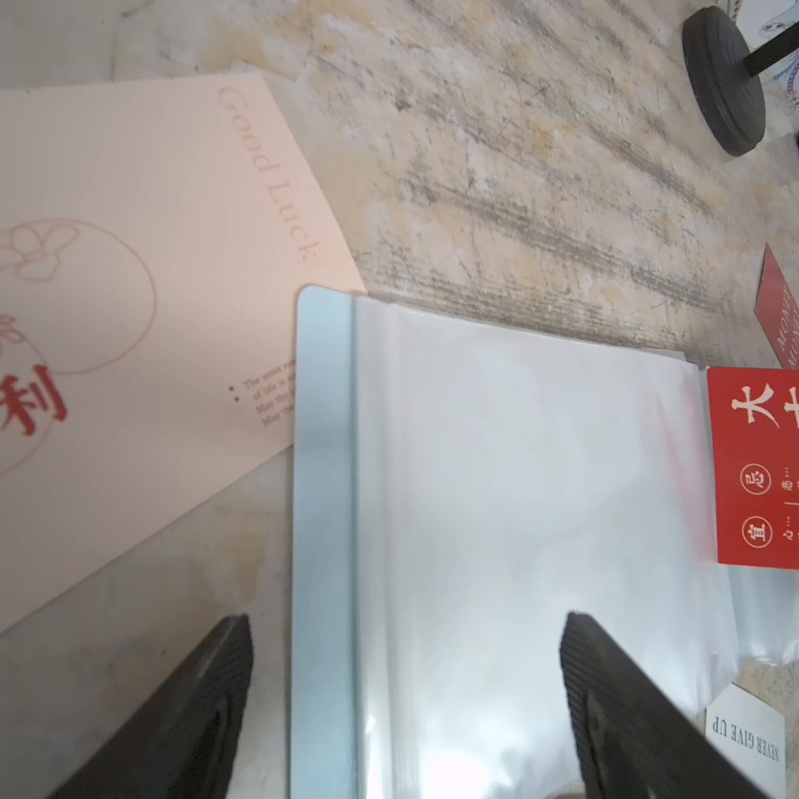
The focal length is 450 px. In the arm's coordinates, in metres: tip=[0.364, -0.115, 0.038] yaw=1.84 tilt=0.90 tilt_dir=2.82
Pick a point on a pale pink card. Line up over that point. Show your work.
Pale pink card: pixel (49, 259)
Spot straight below the gripper: (353, 619)
Gap right in the picture ≈ -0.073 m
Gap up in the picture ≈ 0.074 m
Picture right, in the arm's axes = (cos(yaw), sin(yaw)) = (cos(1.84), sin(1.84)) = (-0.266, 0.964)
Picture up, in the arm's axes = (-sin(yaw), cos(yaw)) = (-0.964, -0.266)
Move = gap right · picture right + gap up · picture up = -0.073 · (-0.266, 0.964) + 0.074 · (-0.964, -0.266) = (-0.052, -0.090) m
New position = tip + move = (0.364, -0.115) + (-0.052, -0.090) = (0.312, -0.205) m
Length of the move = √((-0.052)² + (-0.090)²) = 0.104 m
Lined up already (within 0.02 m)? 0.104 ≥ 0.02, so no
